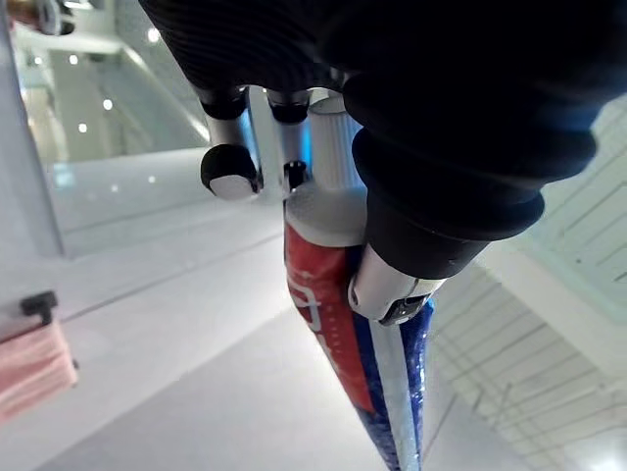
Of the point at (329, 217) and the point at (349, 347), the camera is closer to the point at (329, 217).
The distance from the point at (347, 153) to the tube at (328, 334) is 0.080 m.
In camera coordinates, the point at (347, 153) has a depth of 0.100 m.
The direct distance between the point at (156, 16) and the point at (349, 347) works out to 0.132 m.
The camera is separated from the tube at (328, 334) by 0.136 m.
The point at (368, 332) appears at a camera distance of 0.121 m.
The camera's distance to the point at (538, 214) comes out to 0.069 m.
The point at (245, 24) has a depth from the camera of 0.071 m.
